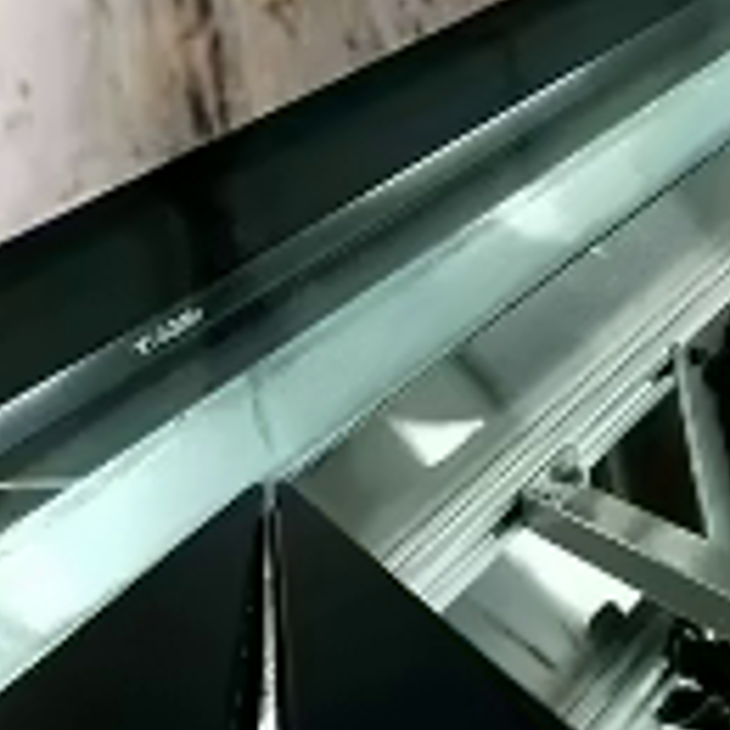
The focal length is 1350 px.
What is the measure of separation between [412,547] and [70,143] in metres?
0.198

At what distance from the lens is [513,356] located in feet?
1.815

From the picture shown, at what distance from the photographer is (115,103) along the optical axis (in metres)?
0.408

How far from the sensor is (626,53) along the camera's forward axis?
613 millimetres

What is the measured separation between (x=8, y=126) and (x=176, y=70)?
0.224ft

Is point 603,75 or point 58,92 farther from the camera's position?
point 603,75

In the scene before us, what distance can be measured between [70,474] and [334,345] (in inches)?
4.52

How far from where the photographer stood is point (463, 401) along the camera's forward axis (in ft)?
1.743

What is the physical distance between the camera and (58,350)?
0.399 meters

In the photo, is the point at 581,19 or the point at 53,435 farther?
the point at 581,19

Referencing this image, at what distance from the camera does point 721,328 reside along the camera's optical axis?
0.625 meters

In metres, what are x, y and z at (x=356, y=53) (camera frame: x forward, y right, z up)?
(0.484, -0.003, 0.112)

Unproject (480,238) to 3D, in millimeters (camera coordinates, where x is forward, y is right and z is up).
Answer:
(541, 46, 50)

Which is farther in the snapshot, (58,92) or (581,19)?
(581,19)

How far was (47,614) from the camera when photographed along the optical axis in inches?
15.38

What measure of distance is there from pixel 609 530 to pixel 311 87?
18.9 cm

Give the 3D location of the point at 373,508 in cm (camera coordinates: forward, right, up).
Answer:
(49.8, 0.3, -5.2)

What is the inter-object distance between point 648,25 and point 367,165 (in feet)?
0.669

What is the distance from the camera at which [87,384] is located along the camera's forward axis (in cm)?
40.7

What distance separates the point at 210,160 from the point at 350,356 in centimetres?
9.1

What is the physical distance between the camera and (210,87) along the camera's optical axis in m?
0.435
